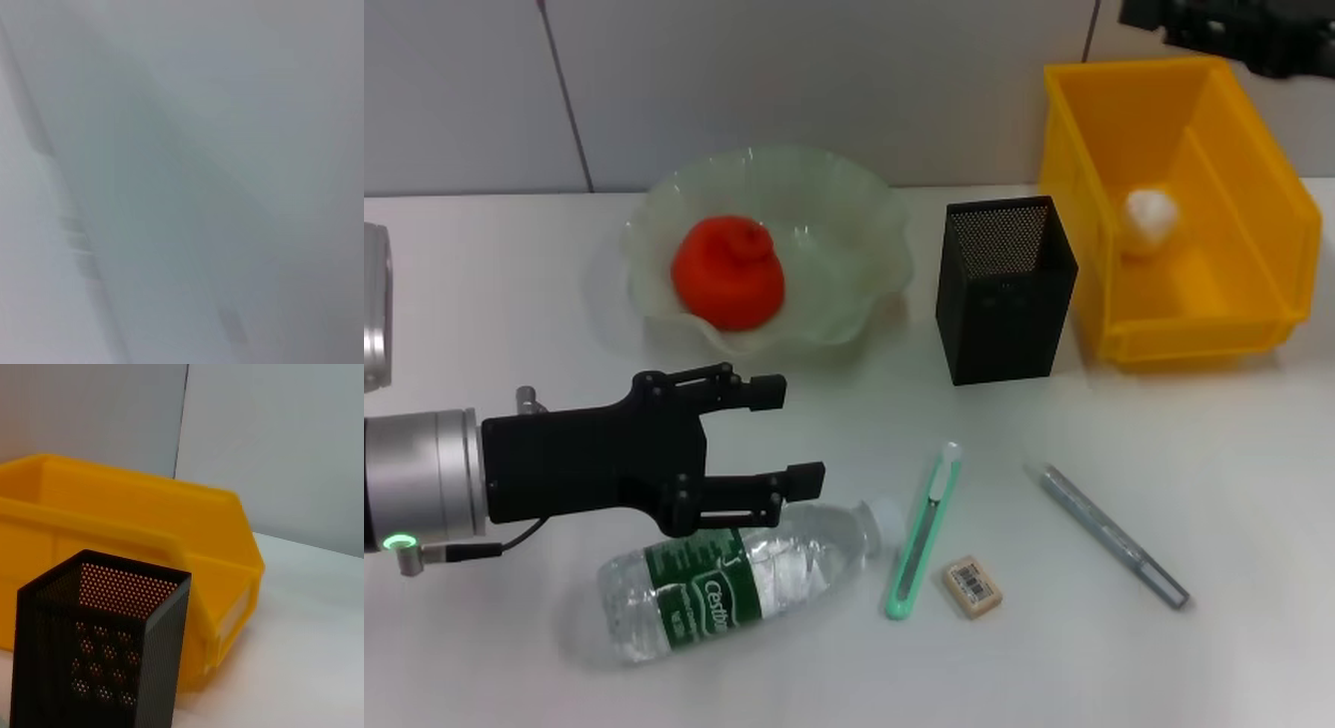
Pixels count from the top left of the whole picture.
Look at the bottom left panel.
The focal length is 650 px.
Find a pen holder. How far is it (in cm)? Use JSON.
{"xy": [100, 653], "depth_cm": 33.3}
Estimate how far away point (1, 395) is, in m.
0.516
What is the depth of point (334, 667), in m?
0.527
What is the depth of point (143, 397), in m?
0.739
